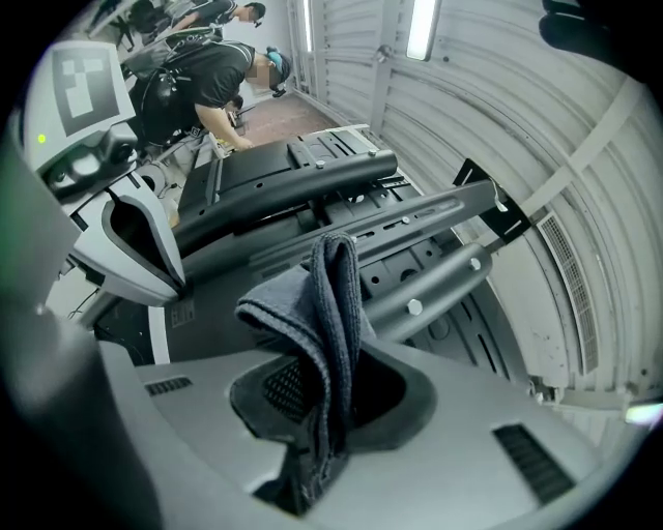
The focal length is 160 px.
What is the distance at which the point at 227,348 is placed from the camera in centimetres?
18.6

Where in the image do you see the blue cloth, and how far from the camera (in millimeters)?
[321,311], 78 millimeters

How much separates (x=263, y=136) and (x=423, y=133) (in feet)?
8.189

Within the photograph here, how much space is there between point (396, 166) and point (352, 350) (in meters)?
0.278

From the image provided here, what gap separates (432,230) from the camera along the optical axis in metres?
0.211

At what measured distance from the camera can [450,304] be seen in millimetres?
129

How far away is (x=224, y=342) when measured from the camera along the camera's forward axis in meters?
0.189

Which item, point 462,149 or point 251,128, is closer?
point 462,149

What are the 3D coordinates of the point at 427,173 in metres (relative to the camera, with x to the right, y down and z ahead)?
(1.092, -1.046, 1.550)

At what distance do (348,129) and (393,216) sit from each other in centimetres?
104.5

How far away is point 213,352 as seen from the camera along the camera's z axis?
0.180m

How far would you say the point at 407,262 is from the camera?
0.195 m

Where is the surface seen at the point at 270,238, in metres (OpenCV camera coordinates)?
(-0.117, -0.042, 0.271)

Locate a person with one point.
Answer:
[208,78]

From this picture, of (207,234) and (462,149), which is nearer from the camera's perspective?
(207,234)

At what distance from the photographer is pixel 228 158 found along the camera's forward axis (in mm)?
470

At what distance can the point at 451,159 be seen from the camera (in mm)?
1192

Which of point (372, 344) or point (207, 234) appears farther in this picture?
point (207, 234)

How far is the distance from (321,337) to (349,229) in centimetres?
16.2
